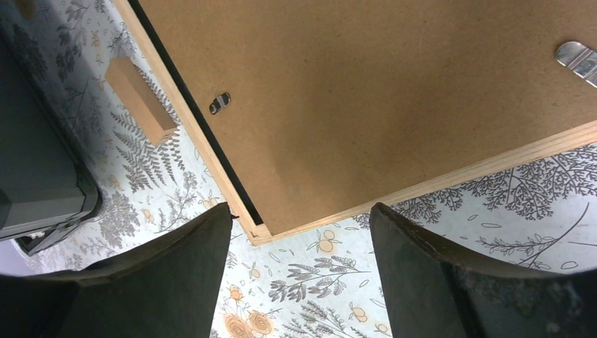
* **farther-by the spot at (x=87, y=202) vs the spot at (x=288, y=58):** 14 centimetres
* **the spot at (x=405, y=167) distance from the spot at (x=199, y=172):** 18 centimetres
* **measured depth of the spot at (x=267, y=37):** 16 centimetres
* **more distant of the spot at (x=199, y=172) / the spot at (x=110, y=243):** The spot at (x=110, y=243)
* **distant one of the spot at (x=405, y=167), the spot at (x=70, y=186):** The spot at (x=70, y=186)
